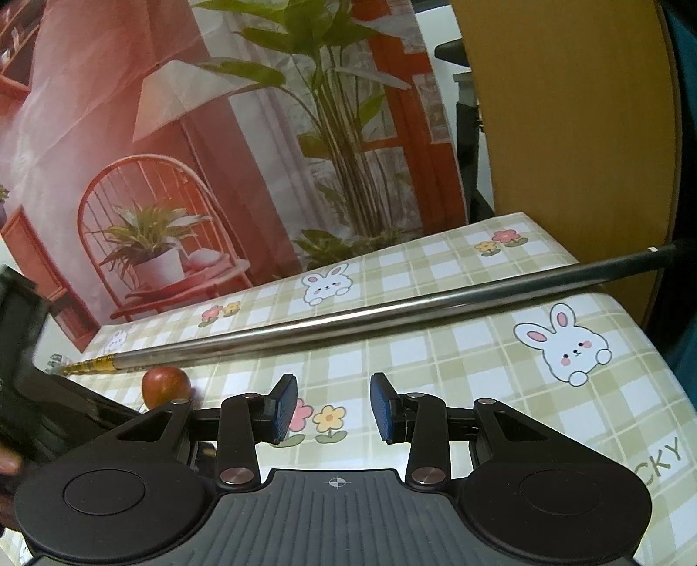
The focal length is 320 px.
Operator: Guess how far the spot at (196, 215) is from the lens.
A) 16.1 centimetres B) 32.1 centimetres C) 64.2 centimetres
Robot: C)
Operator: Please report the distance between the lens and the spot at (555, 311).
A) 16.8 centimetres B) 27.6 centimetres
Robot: B)
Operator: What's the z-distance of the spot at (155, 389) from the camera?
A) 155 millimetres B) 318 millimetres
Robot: B)
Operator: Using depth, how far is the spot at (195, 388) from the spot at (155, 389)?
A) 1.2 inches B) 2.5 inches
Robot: B)
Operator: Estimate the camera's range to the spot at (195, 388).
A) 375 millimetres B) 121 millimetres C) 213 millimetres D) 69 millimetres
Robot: A)
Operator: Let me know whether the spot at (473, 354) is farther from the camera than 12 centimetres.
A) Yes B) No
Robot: A)
